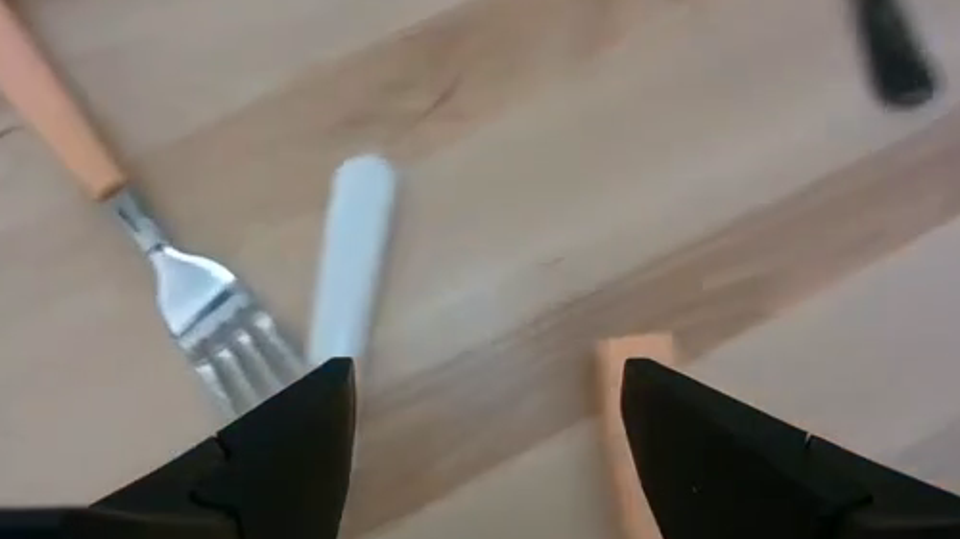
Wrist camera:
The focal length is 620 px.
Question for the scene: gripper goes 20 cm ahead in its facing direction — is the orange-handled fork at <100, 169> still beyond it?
nope
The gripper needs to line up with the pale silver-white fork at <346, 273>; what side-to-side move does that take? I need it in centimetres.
left 3 cm
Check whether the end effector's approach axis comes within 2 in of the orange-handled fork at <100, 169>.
nope
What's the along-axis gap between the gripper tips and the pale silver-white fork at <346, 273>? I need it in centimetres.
7 cm
